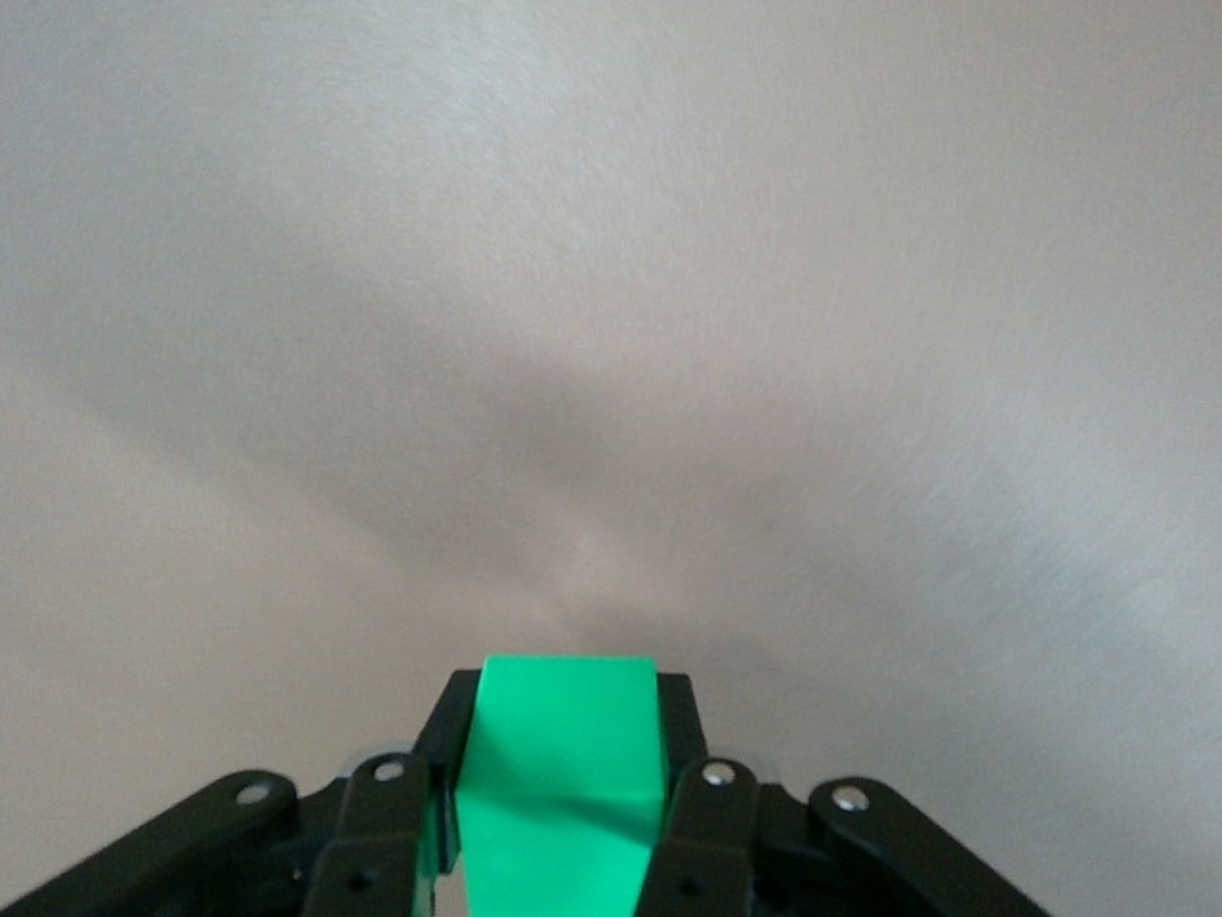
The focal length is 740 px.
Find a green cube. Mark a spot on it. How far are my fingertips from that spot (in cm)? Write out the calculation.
Where the fingertips would meet: pixel (570, 746), depth ≈ 16.4 cm
Green cube: pixel (560, 782), depth ≈ 11.9 cm
Forward = object depth − fingertip depth = 11.9 − 16.4 = -4.5 cm
Right of the fingertips ≈ 0.1 cm
Down from the fingertips ≈ -1.1 cm
Total distance = √(forward² + right² + down²) = √((-4.5)² + 0.1² + (-1.1)²) = 4.6 cm
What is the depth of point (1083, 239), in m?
0.186
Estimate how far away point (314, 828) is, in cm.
10.9
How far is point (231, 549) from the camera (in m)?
0.223
